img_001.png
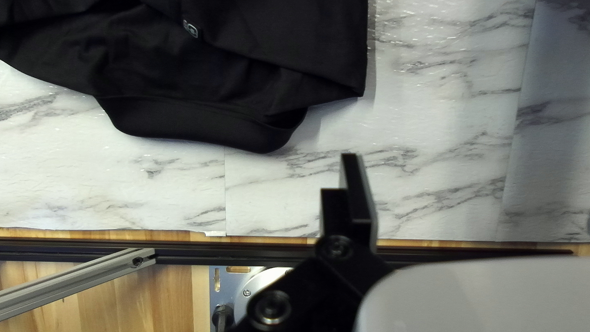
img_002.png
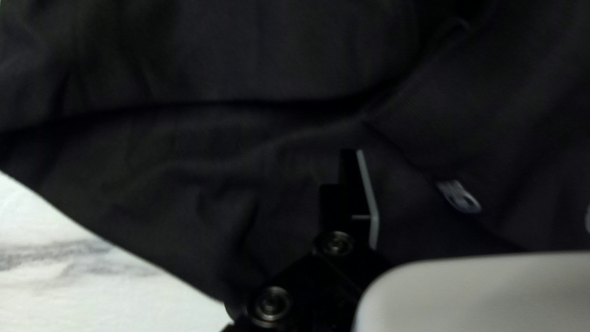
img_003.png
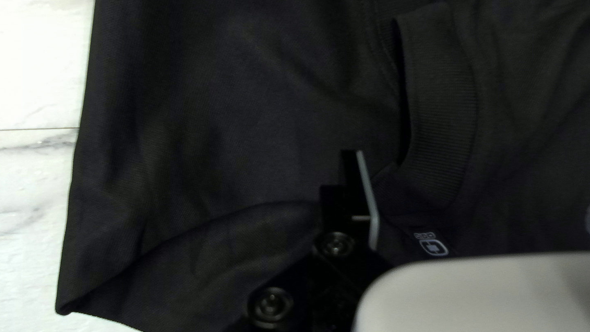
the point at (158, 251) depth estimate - 8.3 inches.
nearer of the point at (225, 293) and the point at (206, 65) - The point at (206, 65).
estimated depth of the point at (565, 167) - 9.7 inches.
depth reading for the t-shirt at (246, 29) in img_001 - 15.6 inches.
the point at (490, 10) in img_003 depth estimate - 8.1 inches.
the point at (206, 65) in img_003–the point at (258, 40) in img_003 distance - 1.0 inches.
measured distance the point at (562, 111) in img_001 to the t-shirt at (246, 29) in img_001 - 13.3 inches.
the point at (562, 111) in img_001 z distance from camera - 17.6 inches.
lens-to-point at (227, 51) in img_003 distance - 7.1 inches.
